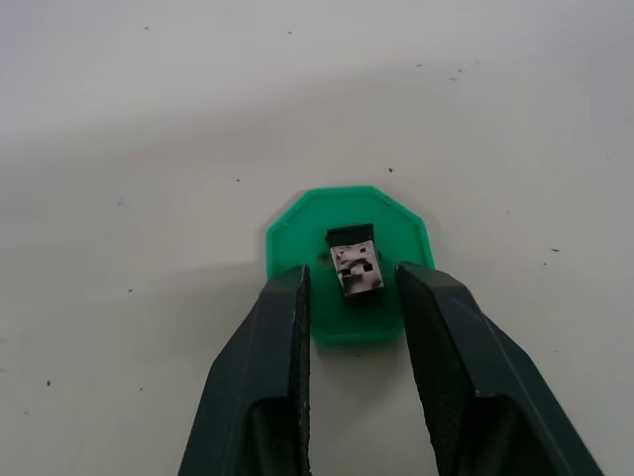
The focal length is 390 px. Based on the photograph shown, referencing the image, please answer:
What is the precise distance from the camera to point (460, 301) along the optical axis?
71mm

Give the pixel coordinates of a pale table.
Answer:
[148,119]

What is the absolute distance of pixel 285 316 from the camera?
2.75 inches

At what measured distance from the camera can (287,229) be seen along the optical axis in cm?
12.1

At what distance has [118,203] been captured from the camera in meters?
0.131

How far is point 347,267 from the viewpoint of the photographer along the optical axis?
4.33 inches

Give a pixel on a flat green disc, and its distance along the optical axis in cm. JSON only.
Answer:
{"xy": [297, 230], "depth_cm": 12.1}

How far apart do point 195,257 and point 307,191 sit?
0.135 ft

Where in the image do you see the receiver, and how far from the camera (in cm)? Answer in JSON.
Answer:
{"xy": [355, 266], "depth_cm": 11.0}

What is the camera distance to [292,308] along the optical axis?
0.072m

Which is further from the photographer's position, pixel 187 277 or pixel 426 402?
pixel 187 277

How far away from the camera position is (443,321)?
2.67 inches

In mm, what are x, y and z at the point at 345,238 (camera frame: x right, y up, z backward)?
(7, 1, -115)

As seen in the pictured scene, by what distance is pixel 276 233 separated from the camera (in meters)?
0.121

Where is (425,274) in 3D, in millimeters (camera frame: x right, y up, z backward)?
(23, -7, -86)

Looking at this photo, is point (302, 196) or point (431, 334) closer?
point (431, 334)

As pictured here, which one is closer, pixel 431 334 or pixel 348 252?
pixel 431 334

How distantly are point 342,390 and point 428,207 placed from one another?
6.4cm

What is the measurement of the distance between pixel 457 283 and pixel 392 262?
37 millimetres
